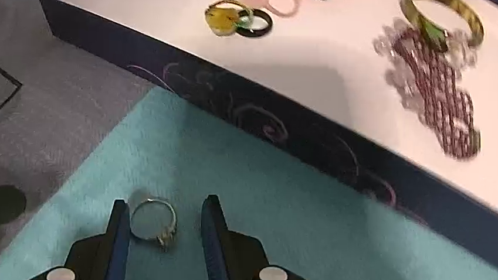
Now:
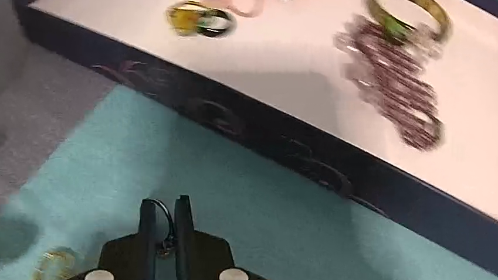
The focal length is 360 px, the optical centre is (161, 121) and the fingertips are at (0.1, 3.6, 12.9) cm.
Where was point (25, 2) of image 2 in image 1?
out of view
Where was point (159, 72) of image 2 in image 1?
[199, 74]
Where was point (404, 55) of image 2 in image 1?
[442, 62]
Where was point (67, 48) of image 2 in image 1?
[98, 45]
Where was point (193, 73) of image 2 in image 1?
[235, 75]
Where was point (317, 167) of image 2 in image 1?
[360, 176]
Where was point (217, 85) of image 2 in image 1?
[261, 89]
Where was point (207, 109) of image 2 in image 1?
[251, 114]
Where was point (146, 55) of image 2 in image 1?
[185, 55]
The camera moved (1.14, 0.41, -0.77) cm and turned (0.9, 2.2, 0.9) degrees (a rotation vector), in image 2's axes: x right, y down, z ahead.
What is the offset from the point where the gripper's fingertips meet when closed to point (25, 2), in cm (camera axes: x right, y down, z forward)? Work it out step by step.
Match in image 1: out of view, so can't triangulate
Estimated depth ≈ 20.0 cm
Right of the camera ≈ -8.3 cm
Down from the camera ≈ -7.3 cm
From the fingertips = (right, down, depth) - fingertips = (-8.3, -7.3, 20.0) - (0.1, 3.6, 12.9) = (-8.4, -10.9, 7.1) cm
Between the fingers? no
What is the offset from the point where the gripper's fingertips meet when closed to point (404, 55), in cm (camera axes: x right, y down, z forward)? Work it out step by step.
Match in image 1: (442, 62)
Lens distortion: too large to triangulate
Estimated depth ≈ 14.8 cm
Right of the camera ≈ 12.1 cm
Down from the camera ≈ -3.3 cm
From the fingertips = (right, down, depth) - fingertips = (12.1, -3.3, 14.8) - (0.1, 3.6, 12.9) = (12.0, -6.9, 1.9) cm
Between the fingers? no
